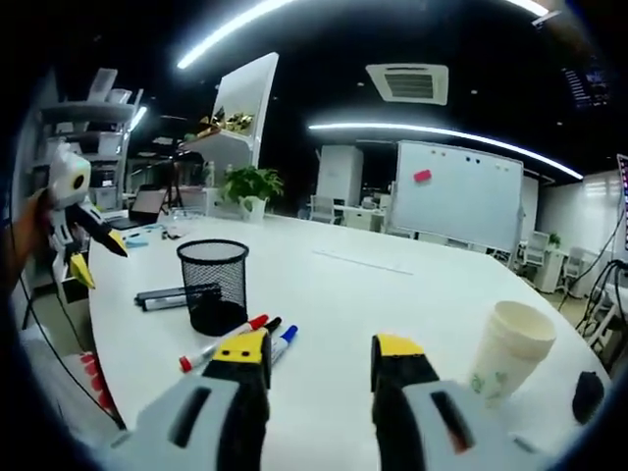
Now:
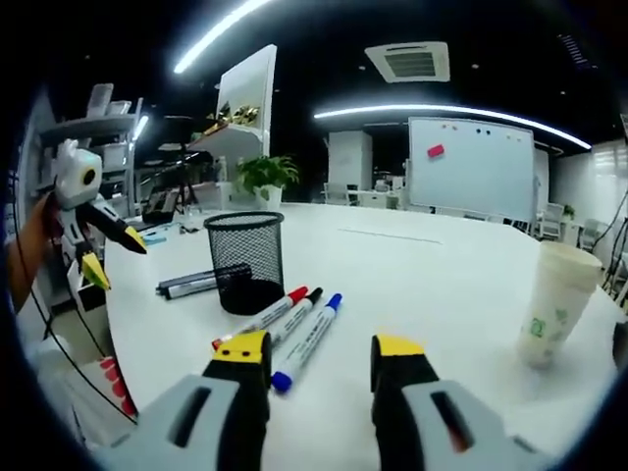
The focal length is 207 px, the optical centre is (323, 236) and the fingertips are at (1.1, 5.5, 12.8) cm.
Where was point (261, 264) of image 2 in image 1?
[228, 288]
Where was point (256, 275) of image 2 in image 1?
[224, 296]
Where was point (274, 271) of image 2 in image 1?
[239, 296]
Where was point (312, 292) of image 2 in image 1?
[271, 322]
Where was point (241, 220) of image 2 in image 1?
[209, 252]
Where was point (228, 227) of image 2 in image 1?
[196, 260]
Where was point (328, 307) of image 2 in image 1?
[282, 339]
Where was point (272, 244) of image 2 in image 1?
[238, 274]
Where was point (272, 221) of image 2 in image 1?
[237, 257]
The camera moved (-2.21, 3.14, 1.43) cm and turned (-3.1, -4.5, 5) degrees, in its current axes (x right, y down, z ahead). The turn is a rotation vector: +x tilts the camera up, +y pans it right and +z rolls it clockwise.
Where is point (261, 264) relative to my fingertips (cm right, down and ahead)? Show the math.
Same point in image 1: (228, 288)
Lens distortion: too large to triangulate
Depth by eye ~ 19.6 cm
Right of the camera ~ -6.1 cm
Down from the camera ~ 2.8 cm
From the fingertips = (right, down, depth) - fingertips = (-6.1, 2.8, 19.6) - (1.1, 5.5, 12.8) = (-7.2, -2.7, 6.8) cm
Between the fingers? no
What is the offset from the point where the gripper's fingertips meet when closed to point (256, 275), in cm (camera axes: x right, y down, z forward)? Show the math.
Same point in image 1: (224, 296)
Lens distortion: too large to triangulate
Depth by eye ~ 19.5 cm
Right of the camera ~ -6.6 cm
Down from the camera ~ 3.9 cm
From the fingertips = (right, down, depth) - fingertips = (-6.6, 3.9, 19.5) - (1.1, 5.5, 12.8) = (-7.7, -1.6, 6.7) cm
Between the fingers? no
